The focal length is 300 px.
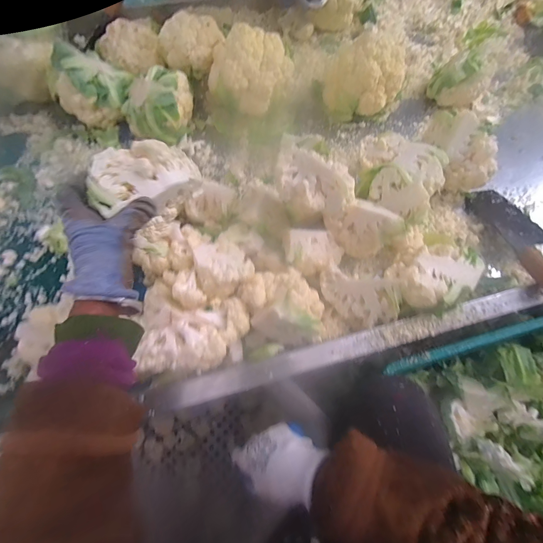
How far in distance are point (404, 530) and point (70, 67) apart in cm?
89.5

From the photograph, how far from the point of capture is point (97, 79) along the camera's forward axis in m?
0.63

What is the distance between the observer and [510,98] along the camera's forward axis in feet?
2.55

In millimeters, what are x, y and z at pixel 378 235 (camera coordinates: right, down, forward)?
(173, -58, 488)

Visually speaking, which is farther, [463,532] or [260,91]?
[260,91]

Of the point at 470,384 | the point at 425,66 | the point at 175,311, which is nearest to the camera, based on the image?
the point at 175,311

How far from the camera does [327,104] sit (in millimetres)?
717

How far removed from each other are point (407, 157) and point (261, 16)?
717 mm

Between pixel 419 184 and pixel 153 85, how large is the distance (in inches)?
21.52

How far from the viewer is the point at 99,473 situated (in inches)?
9.23

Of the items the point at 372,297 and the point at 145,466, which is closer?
the point at 372,297

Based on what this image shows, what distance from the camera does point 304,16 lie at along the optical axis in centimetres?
85.7

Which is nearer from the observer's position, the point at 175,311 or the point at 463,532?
the point at 463,532

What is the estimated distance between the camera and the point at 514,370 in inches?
23.59

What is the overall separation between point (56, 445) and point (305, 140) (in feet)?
2.07

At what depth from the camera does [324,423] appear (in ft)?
1.70

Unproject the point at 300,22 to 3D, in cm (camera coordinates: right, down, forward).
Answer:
(8.4, -71.2, 86.5)

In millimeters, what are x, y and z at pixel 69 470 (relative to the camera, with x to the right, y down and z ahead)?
(-151, 148, 226)

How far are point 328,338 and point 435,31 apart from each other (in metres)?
1.03

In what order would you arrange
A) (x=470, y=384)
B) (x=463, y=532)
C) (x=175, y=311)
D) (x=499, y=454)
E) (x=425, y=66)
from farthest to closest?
(x=425, y=66) > (x=470, y=384) > (x=499, y=454) > (x=175, y=311) > (x=463, y=532)

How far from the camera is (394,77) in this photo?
2.127ft

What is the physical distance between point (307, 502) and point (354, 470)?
6.2 centimetres

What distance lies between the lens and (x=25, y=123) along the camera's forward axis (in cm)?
68.9
